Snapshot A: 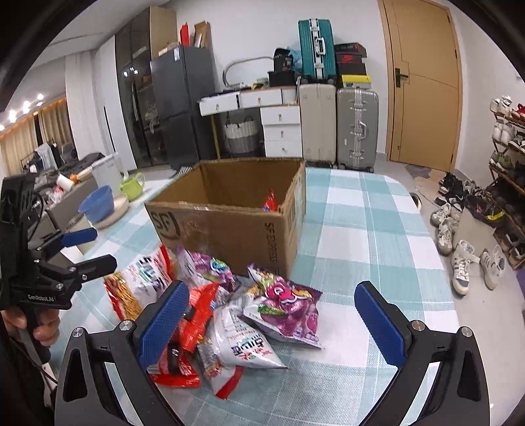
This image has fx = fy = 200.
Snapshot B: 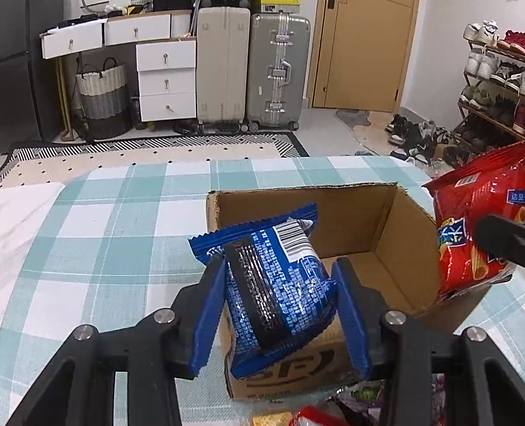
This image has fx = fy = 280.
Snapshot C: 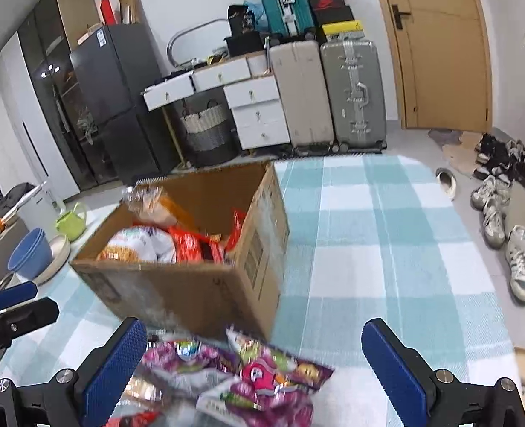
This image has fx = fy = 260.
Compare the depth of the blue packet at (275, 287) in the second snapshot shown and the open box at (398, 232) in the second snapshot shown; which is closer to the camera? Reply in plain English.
That would be the blue packet.
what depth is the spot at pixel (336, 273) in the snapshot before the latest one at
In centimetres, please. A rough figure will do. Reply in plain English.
Maybe 11 cm.
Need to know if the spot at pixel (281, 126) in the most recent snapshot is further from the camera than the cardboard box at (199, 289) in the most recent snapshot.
Yes
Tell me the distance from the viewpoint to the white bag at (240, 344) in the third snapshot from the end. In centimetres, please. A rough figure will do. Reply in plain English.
It's roughly 15 cm from the lens.
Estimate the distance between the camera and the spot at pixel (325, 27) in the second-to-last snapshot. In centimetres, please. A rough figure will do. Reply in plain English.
227 cm.
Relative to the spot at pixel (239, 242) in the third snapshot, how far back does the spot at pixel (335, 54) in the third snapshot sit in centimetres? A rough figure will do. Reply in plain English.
Approximately 133 cm.
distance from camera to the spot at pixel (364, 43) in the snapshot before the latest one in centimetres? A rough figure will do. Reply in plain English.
Estimated at 244 cm.
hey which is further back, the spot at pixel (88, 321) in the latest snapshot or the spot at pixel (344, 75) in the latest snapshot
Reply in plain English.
My answer is the spot at pixel (344, 75) in the latest snapshot.
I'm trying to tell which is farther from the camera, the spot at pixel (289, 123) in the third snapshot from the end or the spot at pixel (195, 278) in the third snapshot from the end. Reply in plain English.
The spot at pixel (289, 123) in the third snapshot from the end is more distant.
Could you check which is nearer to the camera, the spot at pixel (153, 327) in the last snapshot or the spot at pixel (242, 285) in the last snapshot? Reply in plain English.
The spot at pixel (242, 285) in the last snapshot is closer to the camera.
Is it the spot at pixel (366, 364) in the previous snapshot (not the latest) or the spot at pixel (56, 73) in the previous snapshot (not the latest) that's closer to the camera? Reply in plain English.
The spot at pixel (366, 364) in the previous snapshot (not the latest) is the nearer one.
